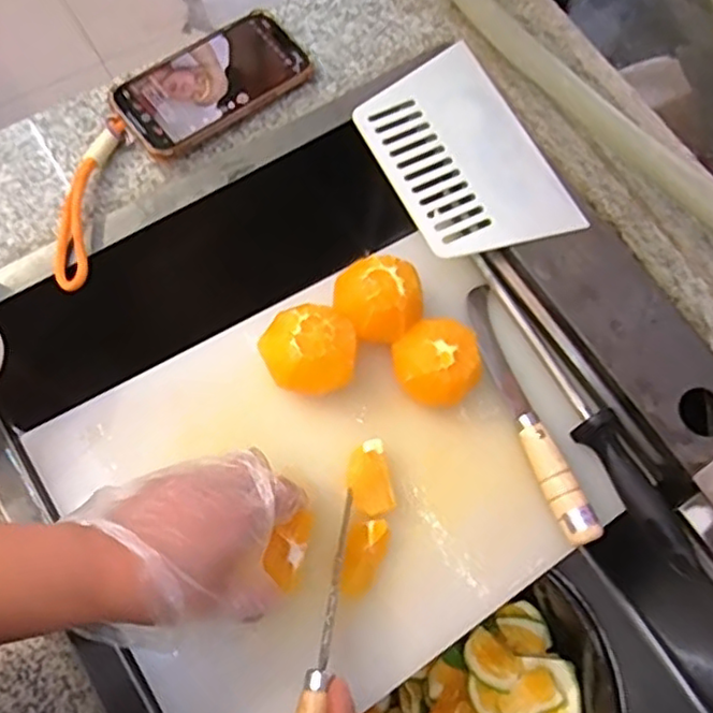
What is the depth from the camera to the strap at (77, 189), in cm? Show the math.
Opposite edges: (112, 113), (64, 291)
Actual size parallel to the image plane ~ 13.1 cm
Apparent size = sqrt((112 - 64)**2 + (291 - 113)**2) = 184 px
Focal length ~ 690 px
Distance from the camera = focal length * actual size / apparent size = 690 * 13.1 / 184 = 49.1 cm
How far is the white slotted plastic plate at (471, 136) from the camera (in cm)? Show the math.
Opposite edges: (451, 44), (577, 231)
Actual size parallel to the image plane ~ 17.3 cm
Apparent size = sqrt((577 - 451)**2 + (231 - 44)**2) = 225 px
Distance from the camera = focal length * actual size / apparent size = 690 * 17.3 / 225 = 53.1 cm
